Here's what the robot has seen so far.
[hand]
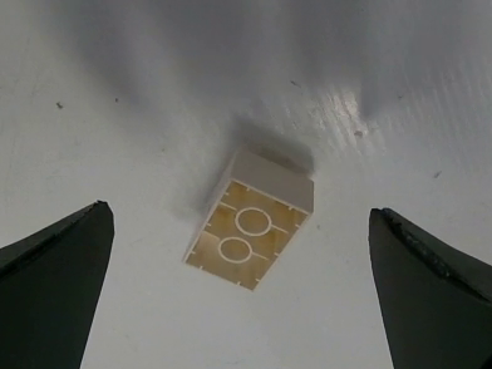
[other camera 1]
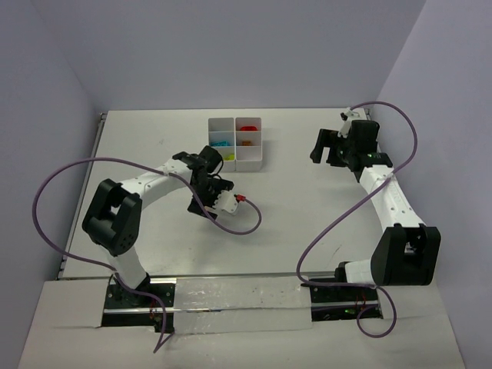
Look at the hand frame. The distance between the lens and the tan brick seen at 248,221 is 18cm.
